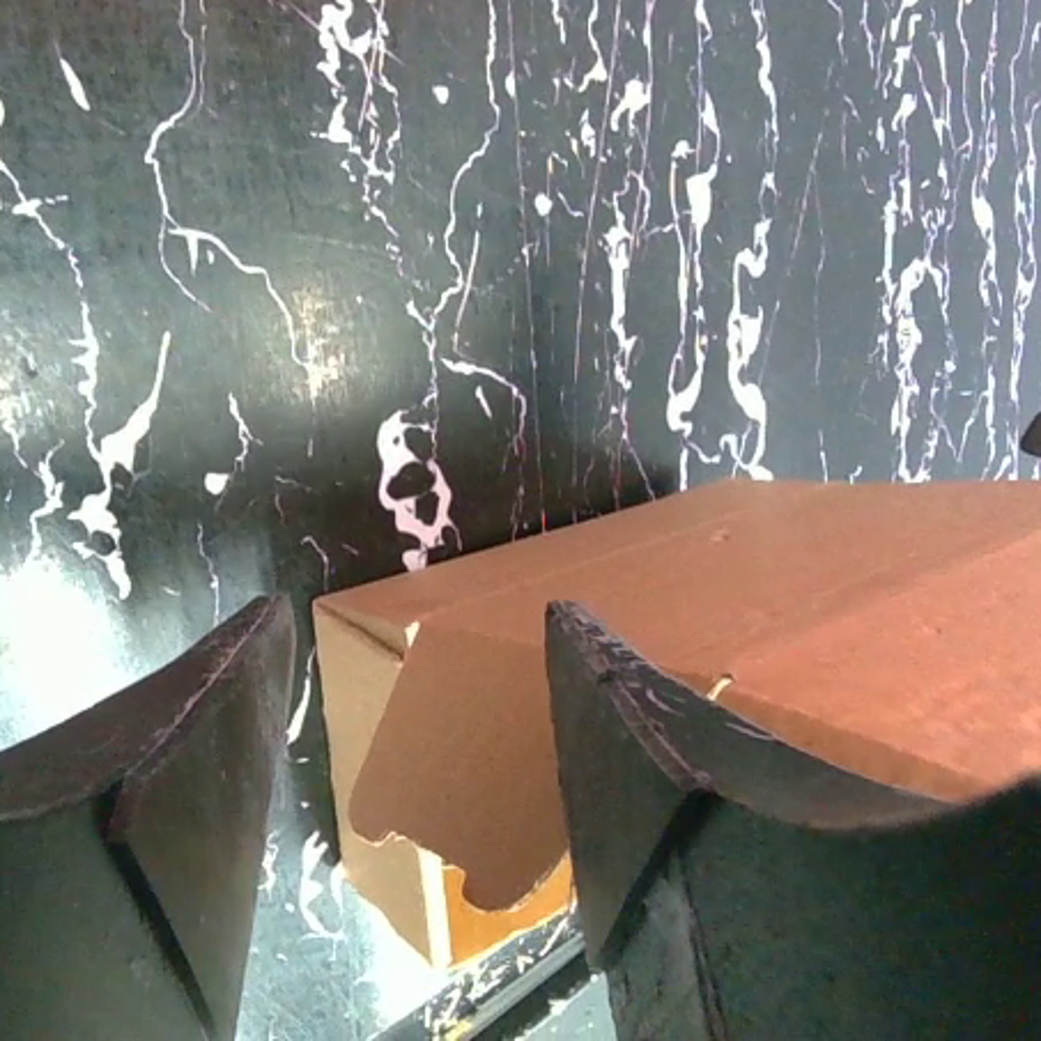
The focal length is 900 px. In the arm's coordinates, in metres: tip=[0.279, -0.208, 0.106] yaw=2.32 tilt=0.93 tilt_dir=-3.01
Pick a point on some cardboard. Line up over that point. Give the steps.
Cardboard: pixel (945, 637)
Spot straight below the gripper: (180, 524)
Gap right in the picture ≈ 0.073 m
Gap up in the picture ≈ -0.004 m
Picture right, in the arm's axes = (cos(yaw), sin(yaw)) = (cos(2.32), sin(2.32)) = (-0.681, 0.732)
Picture up, in the arm's axes = (-sin(yaw), cos(yaw)) = (-0.732, -0.681)
Move = gap right × picture right + gap up × picture up = 0.073 × (-0.681, 0.732) + (-0.004) × (-0.732, -0.681) = (-0.047, 0.056) m
Target = tip + move = (0.279, -0.208) + (-0.047, 0.056) = (0.232, -0.152) m
Distance to move = √((-0.047)² + 0.056²) = 0.073 m
Lined up to begin with (within 0.02 m)? 0.073 ≥ 0.02, so no
